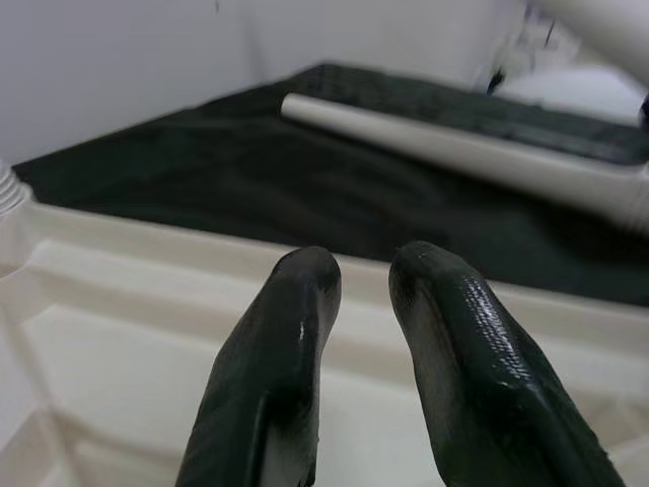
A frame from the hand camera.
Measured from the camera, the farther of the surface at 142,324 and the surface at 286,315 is the surface at 142,324.
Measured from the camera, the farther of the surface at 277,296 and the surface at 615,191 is the surface at 615,191.
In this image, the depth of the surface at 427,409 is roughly 3 inches.
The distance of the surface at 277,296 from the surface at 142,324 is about 7 inches.
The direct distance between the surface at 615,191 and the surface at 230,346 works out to 14 inches.
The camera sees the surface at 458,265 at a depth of 3 inches.
